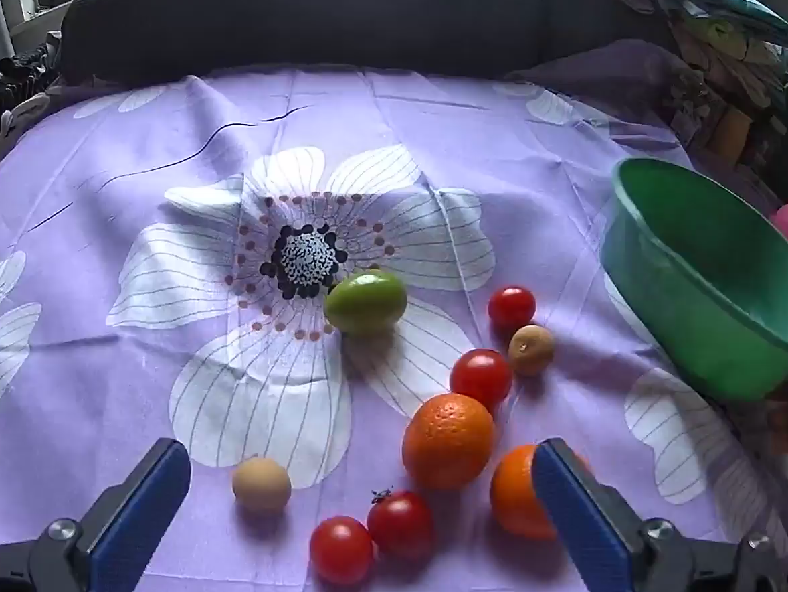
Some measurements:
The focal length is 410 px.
> Which direction, left or right in the image, do you nudge the cherry tomato @ (340,544) to move it nearer the tan small fruit @ (530,345)?
Right.
> Would a camera move just long enough to touch the cherry tomato @ (340,544) be too short to touch the tan small fruit @ (530,345)?
Yes.
> Drawing a vertical line through the tan small fruit @ (530,345), how many of the cherry tomato @ (340,544) and the tan small fruit @ (530,345) lie strictly to its right in the picture: one or none?
None.
